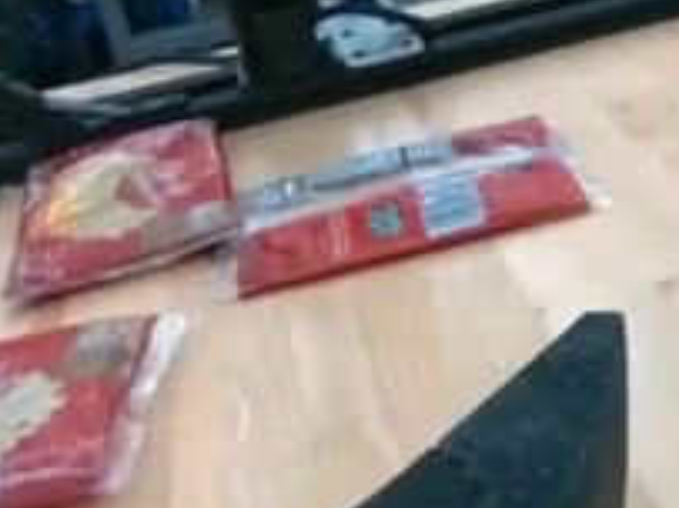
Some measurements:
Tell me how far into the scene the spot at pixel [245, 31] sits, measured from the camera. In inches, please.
26.7
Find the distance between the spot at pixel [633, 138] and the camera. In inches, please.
21.2
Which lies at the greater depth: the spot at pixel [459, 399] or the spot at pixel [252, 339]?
spot at pixel [252, 339]
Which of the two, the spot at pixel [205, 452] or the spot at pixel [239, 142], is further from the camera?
spot at pixel [239, 142]
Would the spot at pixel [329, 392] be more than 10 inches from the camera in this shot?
Yep.
